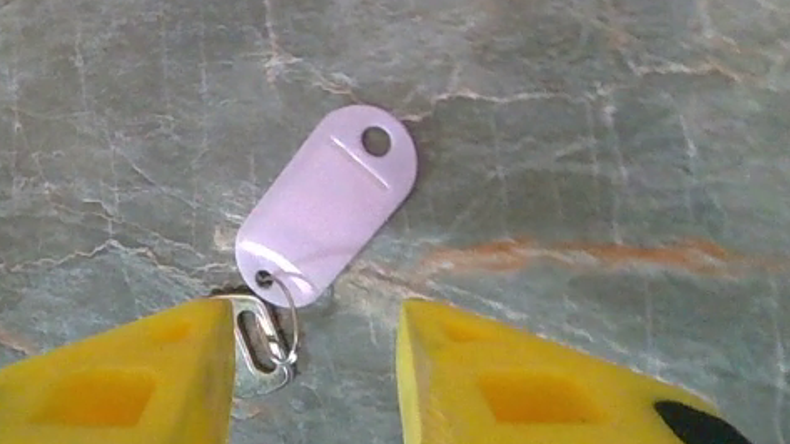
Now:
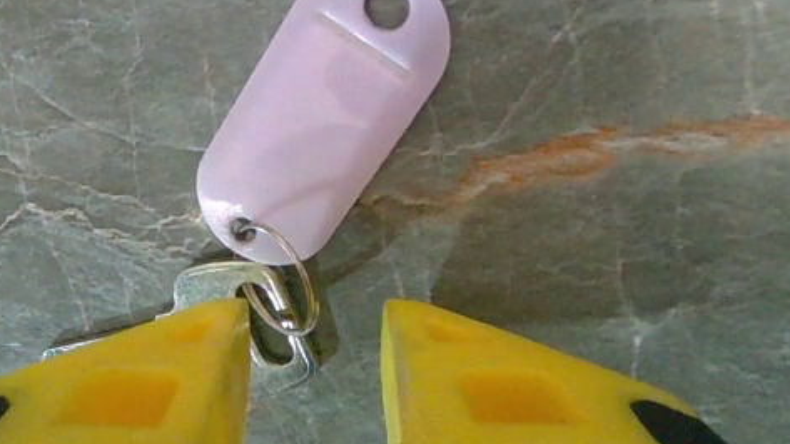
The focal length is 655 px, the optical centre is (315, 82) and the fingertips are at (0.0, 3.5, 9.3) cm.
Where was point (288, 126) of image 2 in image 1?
[304, 209]
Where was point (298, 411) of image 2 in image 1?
[292, 418]
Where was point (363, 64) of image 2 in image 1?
[357, 176]
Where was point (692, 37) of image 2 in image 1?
[579, 187]
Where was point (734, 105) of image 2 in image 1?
[605, 236]
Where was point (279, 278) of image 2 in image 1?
[269, 311]
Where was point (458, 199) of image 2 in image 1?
[418, 276]
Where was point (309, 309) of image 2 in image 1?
[294, 340]
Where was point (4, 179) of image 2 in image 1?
[97, 220]
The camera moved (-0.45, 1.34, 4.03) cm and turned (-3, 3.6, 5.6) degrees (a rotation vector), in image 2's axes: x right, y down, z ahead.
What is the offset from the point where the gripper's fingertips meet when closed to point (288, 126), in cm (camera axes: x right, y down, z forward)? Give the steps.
Same point in image 1: (304, 209)
Lens distortion: small
Corrected for the turn = (304, 209) rotated by (3, -3.6, -5.6) degrees = (274, 177)
Parallax in y = 177 − 126 = 51 px
Pixels from centre = 177 − 82 = 95 px
Depth = (focal length × move down − pixels from centre × move ahead) ÷ parallax = (655 × 1.34 − 95 × 4.03) ÷ 51 = (877.7 − 382.85) ÷ 51 = 494.85 ÷ 51 = 9.7 cm
Right of the camera = (x − centre x) × depth ÷ focal length = (288 − 315) × 9.7 ÷ 655 = -0.4 cm
Down from the camera = (y − centre y) × depth ÷ focal length = (126 − 82) × 9.7 ÷ 655 = 0.7 cm
From the fingertips = (right, down, depth) − fingertips = (-0.4, 0.7, 9.7) − (0.0, 3.5, 9.3) = (-0.4, -2.8, 0.4) cm
If I closed now, would that point be between the fingertips? no
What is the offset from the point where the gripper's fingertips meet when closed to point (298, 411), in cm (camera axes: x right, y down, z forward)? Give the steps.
Same point in image 1: (292, 418)
Lens distortion: small
Corrected for the turn = (292, 418) rotated by (3, -3.6, -5.6) degrees = (282, 379)
Parallax in y = 379 − 411 = -32 px
Pixels from centre = 379 − 82 = 297 px
Depth = (focal length × move down − pixels from centre × move ahead) ÷ parallax = (655 × 1.34 − 297 × 4.03) ÷ (-32) = (877.7 − 1196.91) ÷ (-32) = -319.21 ÷ (-32) = 10.0 cm
Right of the camera = (x − centre x) × depth ÷ focal length = (298 − 315) × 10.0 ÷ 655 = -0.3 cm
Down from the camera = (y − centre y) × depth ÷ focal length = (411 − 82) × 10.0 ÷ 655 = 5.0 cm
From the fingertips = (right, down, depth) − fingertips = (-0.3, 5.0, 10.0) − (0.0, 3.5, 9.3) = (-0.3, 1.5, 0.7) cm
If I closed now, would that point be between the fingertips? maybe
